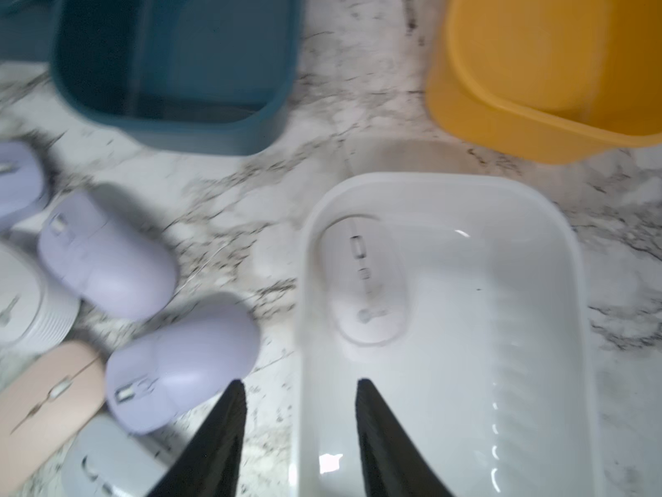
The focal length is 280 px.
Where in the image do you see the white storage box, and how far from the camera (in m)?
(517, 207), 0.189 m

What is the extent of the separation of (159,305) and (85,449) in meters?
0.103

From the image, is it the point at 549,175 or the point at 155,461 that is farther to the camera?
the point at 549,175

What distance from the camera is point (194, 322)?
0.648 feet

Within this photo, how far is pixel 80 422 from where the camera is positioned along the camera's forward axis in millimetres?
182

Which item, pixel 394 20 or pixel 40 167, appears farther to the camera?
pixel 394 20

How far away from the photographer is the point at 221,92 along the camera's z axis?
0.235m

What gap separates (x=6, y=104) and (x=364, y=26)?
0.333m

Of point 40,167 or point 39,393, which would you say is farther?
point 40,167

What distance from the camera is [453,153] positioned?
24.5cm

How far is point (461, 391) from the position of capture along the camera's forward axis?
0.721 feet

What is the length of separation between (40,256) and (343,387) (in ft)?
0.833

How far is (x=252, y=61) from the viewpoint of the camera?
240 mm

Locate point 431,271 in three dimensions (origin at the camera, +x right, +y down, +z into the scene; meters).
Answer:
(0.079, 0.017, 0.232)

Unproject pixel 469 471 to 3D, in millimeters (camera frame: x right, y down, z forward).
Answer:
(97, 148, 212)

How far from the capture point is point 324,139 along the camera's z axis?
237 mm

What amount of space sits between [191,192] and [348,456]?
8.98 inches

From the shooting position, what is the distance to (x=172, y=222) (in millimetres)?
221
